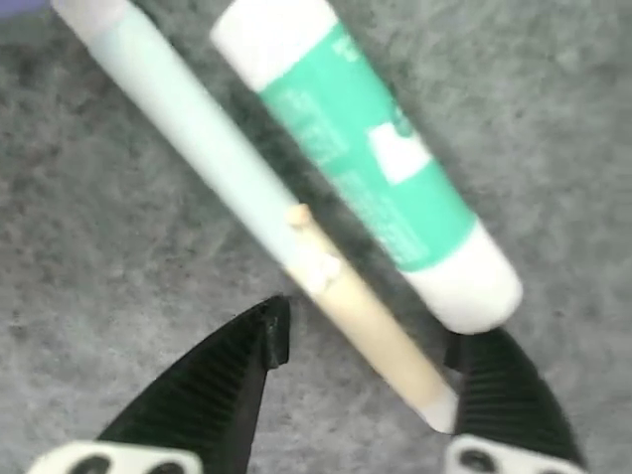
The estimated distance from the pen at pixel (x=226, y=178) to the glue stick at pixel (x=364, y=167) is 3cm.
The surface at (x=131, y=259) and the surface at (x=415, y=256) sit about 8cm from each other.
The straight-line distance between the surface at (x=531, y=151) and the surface at (x=610, y=341) is 7cm.
The z-distance from the camera to the pen at pixel (x=226, y=178) is 10cm.
Measured point to point, the surface at (x=489, y=142) and the surface at (x=22, y=166) are 11cm apart.
From the lens, the surface at (x=531, y=151) is about 11cm away.
